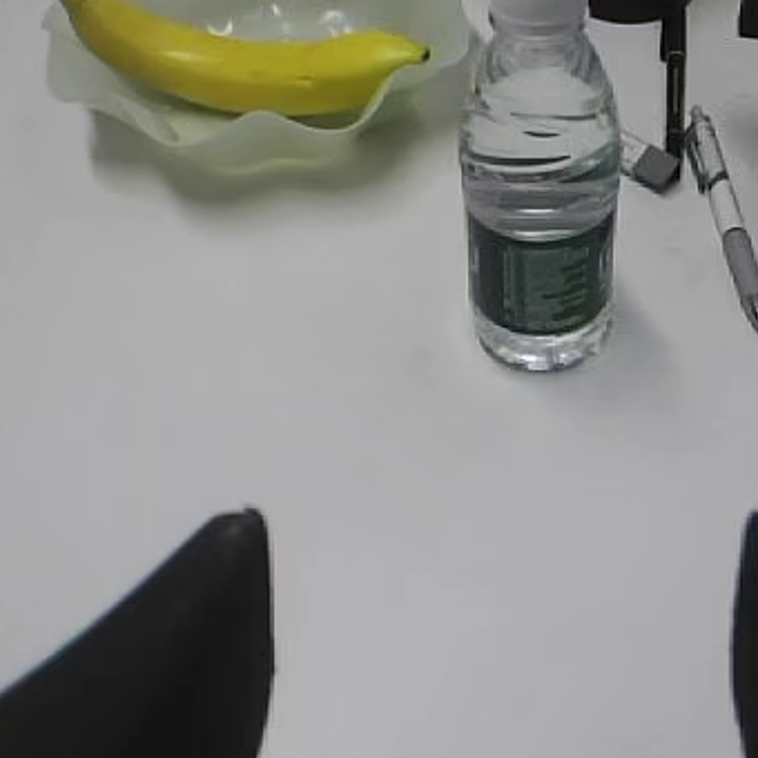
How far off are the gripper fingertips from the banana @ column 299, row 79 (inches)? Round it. Approximately 18 inches.
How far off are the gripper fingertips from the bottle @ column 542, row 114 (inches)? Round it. Approximately 10 inches.
